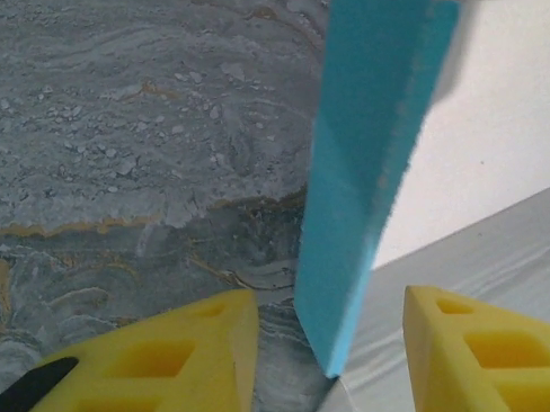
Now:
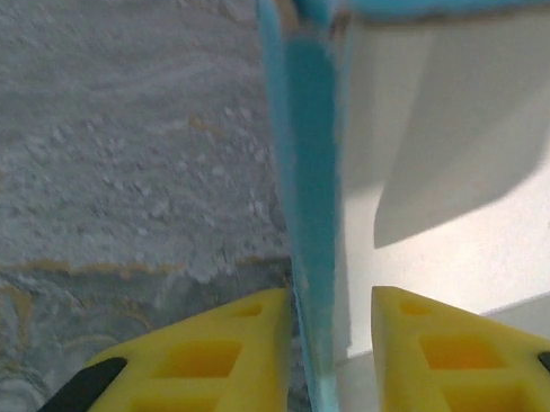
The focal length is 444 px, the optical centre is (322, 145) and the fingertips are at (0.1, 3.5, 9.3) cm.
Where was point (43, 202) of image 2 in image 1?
[2, 171]
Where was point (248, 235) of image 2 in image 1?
[215, 183]
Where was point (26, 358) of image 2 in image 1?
[12, 320]
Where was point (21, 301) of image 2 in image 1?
out of view
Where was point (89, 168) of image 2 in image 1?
[47, 135]
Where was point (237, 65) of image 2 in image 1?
[181, 34]
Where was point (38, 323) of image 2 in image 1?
[19, 286]
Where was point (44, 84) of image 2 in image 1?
out of view
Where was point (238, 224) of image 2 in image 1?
[204, 174]
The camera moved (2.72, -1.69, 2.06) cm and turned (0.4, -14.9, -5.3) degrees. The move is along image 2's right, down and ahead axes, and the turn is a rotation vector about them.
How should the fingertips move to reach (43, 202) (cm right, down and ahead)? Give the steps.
Same point in image 1: (2, 171)
Lens distortion: small
Corrected for the turn = (2, 171) rotated by (-0.4, 14.9, 5.3) degrees = (151, 150)
Parallax in x = 151 - 43 = 108 px
Pixels from centre = 151 - 322 = -171 px
Depth = (focal length * move right - pixels from centre * move ahead) / parallax = (444 * 2.72 - (-171) * 2.06) / 108 = (1207.68 - (-352.26)) / 108 = 1559.94 / 108 = 14.4 cm
Right of the camera: about -9.2 cm
Down from the camera: about 1.8 cm
Offset = (right, down, depth) - fingertips = (-9.2, 1.8, 14.4) - (0.1, 3.5, 9.3) = (-9.3, -1.7, 5.1) cm
Between the fingers? no
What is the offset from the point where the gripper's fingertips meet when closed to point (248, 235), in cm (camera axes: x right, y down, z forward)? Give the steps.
Same point in image 1: (215, 183)
Lens distortion: small
Corrected for the turn = (215, 183) rotated by (-0.4, 14.9, 5.3) degrees = (329, 181)
Parallax in x = 329 - 248 = 81 px
Pixels from centre = 329 - 322 = 7 px
Depth = (focal length * move right - pixels from centre * move ahead) / parallax = (444 * 2.72 - 7 * 2.06) / 81 = (1207.68 - 14.42) / 81 = 1193.26 / 81 = 14.7 cm
Right of the camera = (x - centre x) * depth / focal length = (248 - 322) * 14.7 / 444 = -2.4 cm
Down from the camera = (y - centre y) * depth / focal length = (235 - 145) * 14.7 / 444 = 3.0 cm
Offset = (right, down, depth) - fingertips = (-2.4, 3.0, 14.7) - (0.1, 3.5, 9.3) = (-2.5, -0.5, 5.4) cm
Between the fingers? no
